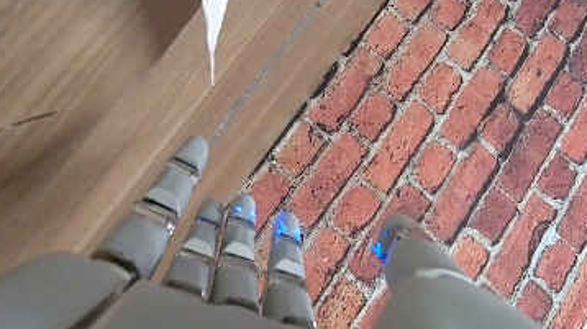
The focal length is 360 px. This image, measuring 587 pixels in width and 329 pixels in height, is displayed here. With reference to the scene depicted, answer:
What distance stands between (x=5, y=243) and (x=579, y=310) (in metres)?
0.831

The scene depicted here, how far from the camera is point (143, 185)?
0.953 ft

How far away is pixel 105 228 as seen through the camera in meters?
0.273

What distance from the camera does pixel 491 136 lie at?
71.8 centimetres

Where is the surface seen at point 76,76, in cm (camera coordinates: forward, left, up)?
(16.8, 10.0, 3.7)

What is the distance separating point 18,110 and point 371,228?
55.2 centimetres

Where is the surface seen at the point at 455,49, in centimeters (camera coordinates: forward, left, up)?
(76.8, -31.2, 20.0)

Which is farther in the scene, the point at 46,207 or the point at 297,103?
the point at 297,103

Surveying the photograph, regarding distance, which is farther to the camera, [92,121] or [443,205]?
[443,205]

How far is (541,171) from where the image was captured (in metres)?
0.712

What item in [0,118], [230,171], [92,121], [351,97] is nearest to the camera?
[0,118]

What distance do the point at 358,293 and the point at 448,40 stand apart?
1.630 ft

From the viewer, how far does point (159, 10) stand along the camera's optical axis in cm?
19.8

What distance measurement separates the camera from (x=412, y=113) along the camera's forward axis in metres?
0.709

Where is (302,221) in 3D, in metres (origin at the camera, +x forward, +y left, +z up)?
(0.615, -0.014, -0.092)

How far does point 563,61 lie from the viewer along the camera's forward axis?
0.796 metres

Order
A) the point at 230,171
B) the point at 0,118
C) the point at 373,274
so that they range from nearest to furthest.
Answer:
the point at 0,118, the point at 230,171, the point at 373,274

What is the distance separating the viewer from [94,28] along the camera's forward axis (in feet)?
0.538

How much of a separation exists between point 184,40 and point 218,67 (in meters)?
0.067

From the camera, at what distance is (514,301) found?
0.627 meters

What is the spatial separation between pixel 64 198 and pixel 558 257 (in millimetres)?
775

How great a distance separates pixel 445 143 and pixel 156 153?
568 mm
